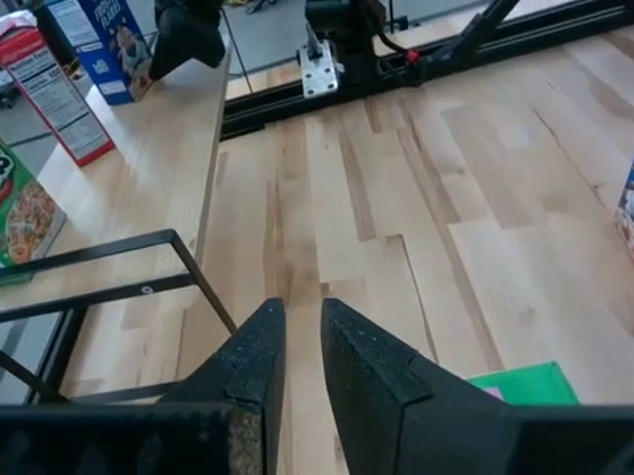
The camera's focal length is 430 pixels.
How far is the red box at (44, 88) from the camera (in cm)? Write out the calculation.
Real size ≈ 3.8 cm
Opposite edges: (28, 99), (66, 75)
Apparent size = sqrt((66 - 28)^2 + (99 - 75)^2) = 45 px
Distance from the camera = focal length * real size / apparent size = 430 * 3.8 / 45 = 36.3 cm
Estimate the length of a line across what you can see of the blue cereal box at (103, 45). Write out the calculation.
Real size ≈ 7.2 cm
Opposite edges: (80, 59), (137, 26)
Apparent size = sqrt((137 - 80)^2 + (59 - 26)^2) = 66 px
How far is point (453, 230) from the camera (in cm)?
41.4
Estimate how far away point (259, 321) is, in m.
0.090
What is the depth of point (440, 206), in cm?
43.8
